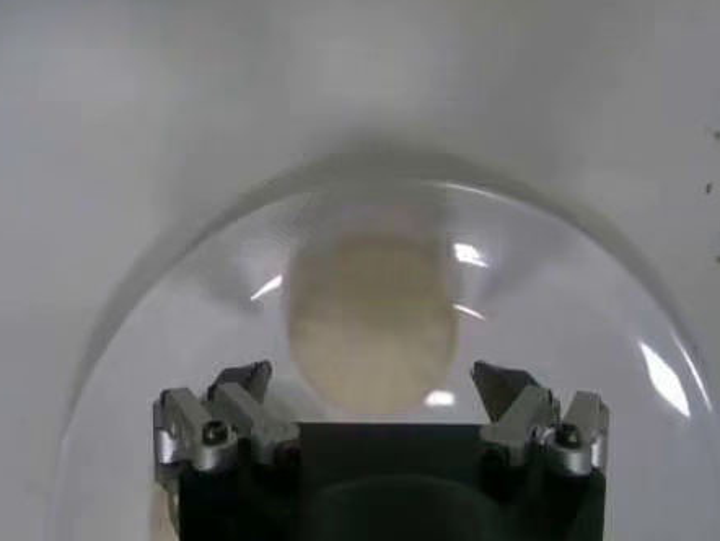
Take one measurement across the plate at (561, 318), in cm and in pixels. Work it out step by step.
Real span ≈ 28.9 cm
Opposite edges: (98, 362), (697, 360)
Apparent span = sqrt((697 - 98)^2 + (362 - 360)^2) = 599 px
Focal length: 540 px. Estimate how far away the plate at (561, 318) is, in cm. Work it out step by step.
Depth = focal length * real span / apparent span = 540 * 28.9 / 599 = 26.1 cm
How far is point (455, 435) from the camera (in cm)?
16.0
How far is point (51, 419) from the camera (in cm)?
24.8
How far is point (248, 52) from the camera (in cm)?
26.1
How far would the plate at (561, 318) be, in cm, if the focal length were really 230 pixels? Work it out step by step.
Depth = focal length * real span / apparent span = 230 * 28.9 / 599 = 11.1 cm
